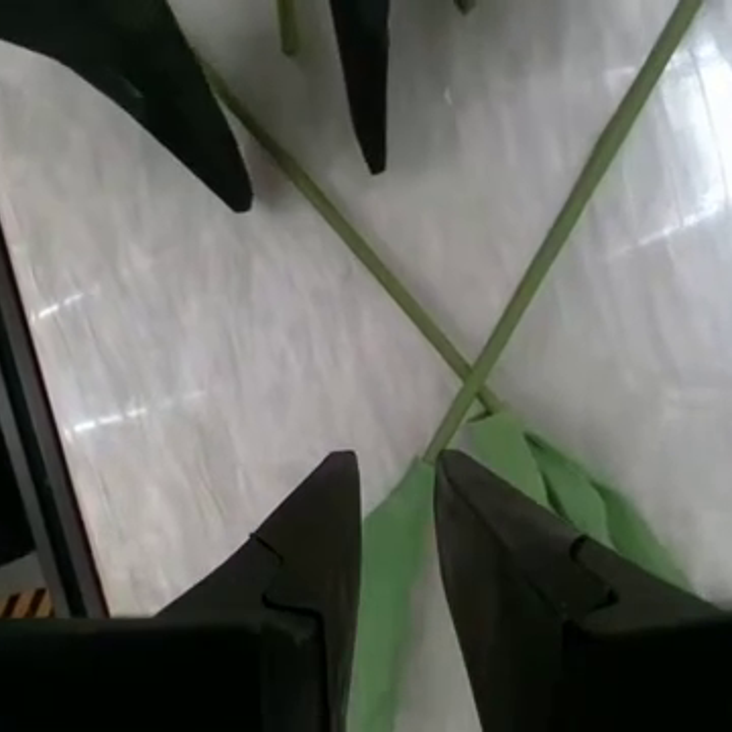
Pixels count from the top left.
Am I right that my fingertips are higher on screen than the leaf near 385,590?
Yes.

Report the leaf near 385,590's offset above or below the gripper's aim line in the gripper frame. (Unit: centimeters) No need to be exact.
Down by 7 centimeters.

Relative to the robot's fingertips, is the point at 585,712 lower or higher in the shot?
Lower.

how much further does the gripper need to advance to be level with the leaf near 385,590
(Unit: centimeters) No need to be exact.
5 centimeters.

